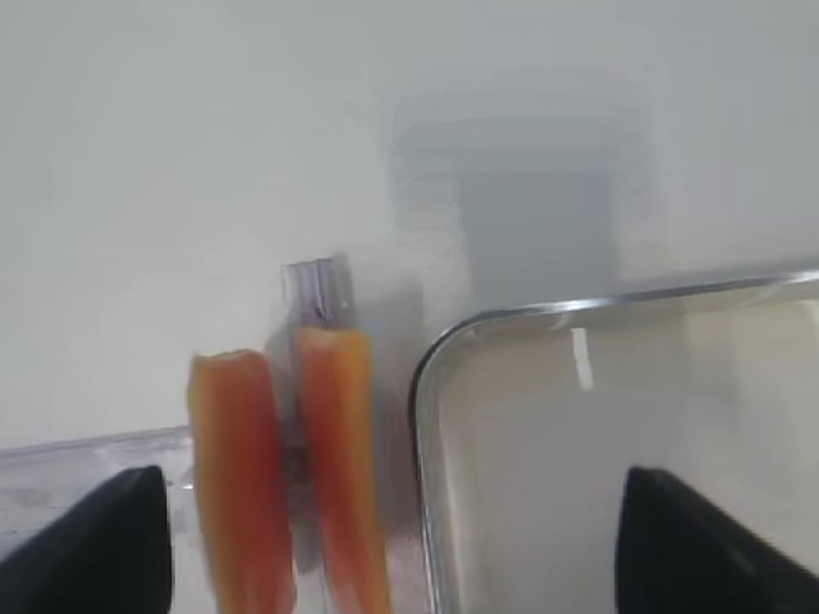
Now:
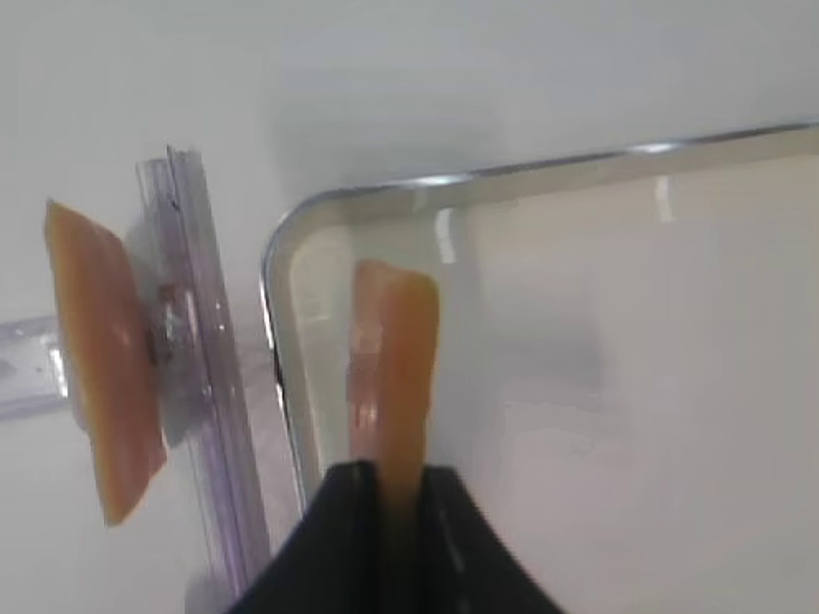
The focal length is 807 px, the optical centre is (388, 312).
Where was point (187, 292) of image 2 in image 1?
hidden
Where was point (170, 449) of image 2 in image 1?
[301, 579]
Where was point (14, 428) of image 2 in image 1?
hidden
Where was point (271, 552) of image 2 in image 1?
out of view
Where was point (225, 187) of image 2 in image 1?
[374, 295]
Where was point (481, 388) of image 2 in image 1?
hidden
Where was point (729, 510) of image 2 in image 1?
out of view
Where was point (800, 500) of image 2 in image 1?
out of view
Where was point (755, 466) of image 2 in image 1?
out of view
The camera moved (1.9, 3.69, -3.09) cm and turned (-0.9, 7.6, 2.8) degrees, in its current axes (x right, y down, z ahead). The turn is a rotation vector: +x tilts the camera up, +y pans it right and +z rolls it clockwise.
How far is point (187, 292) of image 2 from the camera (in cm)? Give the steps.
Same point in image 1: hidden, so can't triangulate
Depth ≈ 29.4 cm
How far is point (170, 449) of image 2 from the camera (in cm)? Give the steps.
Same point in image 1: (301, 579)
Lens distortion: small
Without the rotation = (301, 579) rotated by (0.9, -7.6, -2.8) degrees = (205, 577)
Disparity in y = 577 − 449 = 128 px
Pixels from centre = 577 − 312 = 265 px
Depth = (focal length × move down − pixels from centre × move ahead) ÷ disparity = (807 × 3.69 − 265 × (-3.09)) ÷ 128 = (2977.83 − (-818.85)) ÷ 128 = 3796.68 ÷ 128 = 29.7 cm
